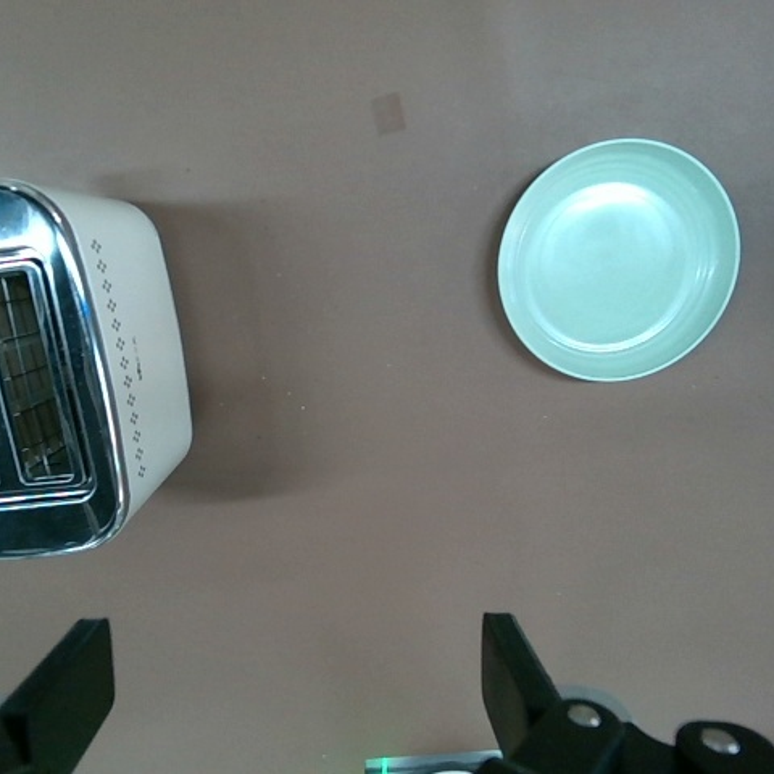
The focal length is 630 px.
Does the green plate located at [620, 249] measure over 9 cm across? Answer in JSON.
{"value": true}
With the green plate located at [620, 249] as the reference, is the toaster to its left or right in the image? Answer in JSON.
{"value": "left"}
